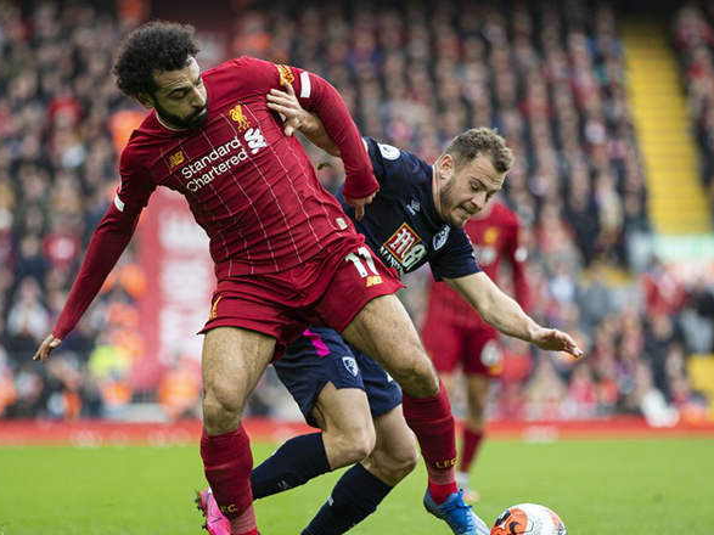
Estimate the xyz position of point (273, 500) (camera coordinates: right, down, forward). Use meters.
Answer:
(-0.63, 1.75, 16.89)

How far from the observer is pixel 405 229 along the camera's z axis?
37.5 feet

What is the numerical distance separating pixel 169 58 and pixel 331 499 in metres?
2.73

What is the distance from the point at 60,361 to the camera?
34532 mm

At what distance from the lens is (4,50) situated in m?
46.0

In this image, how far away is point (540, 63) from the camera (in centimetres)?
4850

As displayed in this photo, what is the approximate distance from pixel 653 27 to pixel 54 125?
18.6m

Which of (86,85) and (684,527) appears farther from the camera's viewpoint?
(86,85)

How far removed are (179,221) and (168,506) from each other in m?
23.5

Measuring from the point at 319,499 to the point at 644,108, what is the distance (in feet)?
117

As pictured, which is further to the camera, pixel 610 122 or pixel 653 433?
pixel 610 122

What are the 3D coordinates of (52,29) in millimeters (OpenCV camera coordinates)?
(-6462, -5053, 47770)

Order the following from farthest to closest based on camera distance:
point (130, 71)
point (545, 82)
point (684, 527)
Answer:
point (545, 82), point (684, 527), point (130, 71)

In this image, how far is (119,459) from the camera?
25436 millimetres

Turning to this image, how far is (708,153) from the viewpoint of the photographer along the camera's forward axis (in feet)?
151

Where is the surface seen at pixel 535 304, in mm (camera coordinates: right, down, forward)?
(2895, 601, 36458)

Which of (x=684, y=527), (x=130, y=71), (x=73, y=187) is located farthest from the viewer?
(x=73, y=187)

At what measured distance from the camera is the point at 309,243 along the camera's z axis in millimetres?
10296

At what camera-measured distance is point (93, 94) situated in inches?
1715

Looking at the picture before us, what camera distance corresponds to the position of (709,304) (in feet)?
126

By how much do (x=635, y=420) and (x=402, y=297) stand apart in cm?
416

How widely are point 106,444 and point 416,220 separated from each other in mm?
20089

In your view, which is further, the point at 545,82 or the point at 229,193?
the point at 545,82
